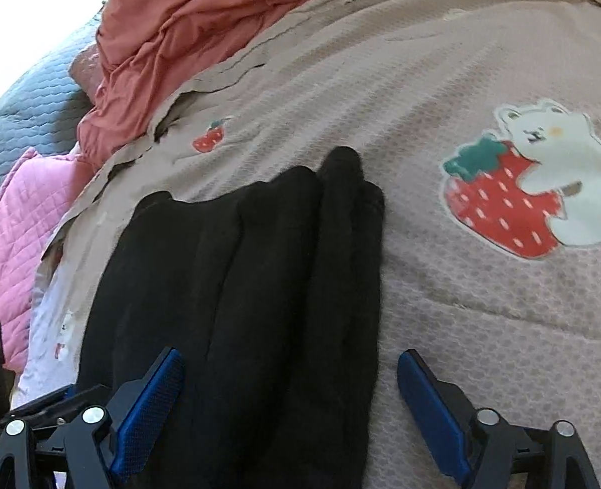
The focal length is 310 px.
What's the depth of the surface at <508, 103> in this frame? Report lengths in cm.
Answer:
12.7
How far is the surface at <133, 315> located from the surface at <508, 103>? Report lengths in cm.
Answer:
23.7
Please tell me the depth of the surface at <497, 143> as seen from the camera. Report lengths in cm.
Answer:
12.2
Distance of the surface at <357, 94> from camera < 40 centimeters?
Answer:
yes
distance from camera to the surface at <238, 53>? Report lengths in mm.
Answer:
377
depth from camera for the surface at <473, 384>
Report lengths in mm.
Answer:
87
